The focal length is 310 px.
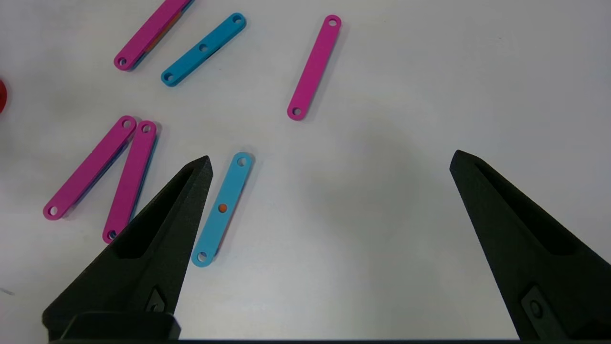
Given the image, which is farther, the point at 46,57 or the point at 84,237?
the point at 46,57

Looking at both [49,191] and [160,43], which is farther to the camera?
[160,43]

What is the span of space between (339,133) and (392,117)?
6.1 cm

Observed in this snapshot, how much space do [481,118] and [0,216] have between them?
518 mm

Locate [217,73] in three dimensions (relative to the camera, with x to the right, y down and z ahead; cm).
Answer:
(-10.1, -11.6, 34.9)

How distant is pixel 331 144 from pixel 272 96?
3.34 inches

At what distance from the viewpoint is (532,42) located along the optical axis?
1.161 feet

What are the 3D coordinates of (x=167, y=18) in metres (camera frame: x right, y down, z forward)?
(-0.158, -0.178, 0.349)

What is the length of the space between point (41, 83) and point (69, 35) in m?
0.065

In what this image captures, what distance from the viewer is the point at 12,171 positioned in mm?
328

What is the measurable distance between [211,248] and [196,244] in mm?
23

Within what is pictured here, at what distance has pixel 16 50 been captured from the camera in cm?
35.6

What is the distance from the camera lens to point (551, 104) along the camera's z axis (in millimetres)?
340

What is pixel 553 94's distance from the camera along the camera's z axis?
34.2 cm

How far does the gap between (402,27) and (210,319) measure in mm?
375

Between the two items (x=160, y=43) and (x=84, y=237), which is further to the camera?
(x=160, y=43)

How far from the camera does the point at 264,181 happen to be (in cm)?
32.5

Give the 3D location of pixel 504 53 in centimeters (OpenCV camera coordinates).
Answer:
(22.5, -14.0, 35.2)

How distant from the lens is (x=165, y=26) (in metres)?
0.350

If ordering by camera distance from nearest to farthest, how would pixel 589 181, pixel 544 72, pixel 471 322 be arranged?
pixel 471 322 < pixel 589 181 < pixel 544 72

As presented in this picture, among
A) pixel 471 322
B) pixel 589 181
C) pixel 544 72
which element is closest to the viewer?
pixel 471 322

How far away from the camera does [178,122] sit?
1.109 feet

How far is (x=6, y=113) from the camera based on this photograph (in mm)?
341
